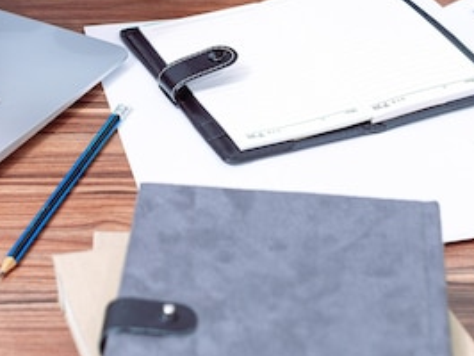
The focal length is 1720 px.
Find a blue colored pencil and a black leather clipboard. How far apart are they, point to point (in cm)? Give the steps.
Blue colored pencil: at (63, 191), depth: about 93.1 cm
Black leather clipboard: at (316, 139), depth: about 97.8 cm
Offset in the image plane: about 14.1 cm
Depth offset = 97.8 - 93.1 = 4.7 cm
Distance = sqrt(offset in the image plane^2 + depth offset^2) = sqrt(14.1^2 + 4.7^2) = 14.9 cm
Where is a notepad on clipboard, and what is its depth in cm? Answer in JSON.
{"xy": [309, 66], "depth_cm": 104.3}
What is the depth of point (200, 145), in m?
0.975
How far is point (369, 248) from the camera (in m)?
0.814
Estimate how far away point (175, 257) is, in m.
0.799
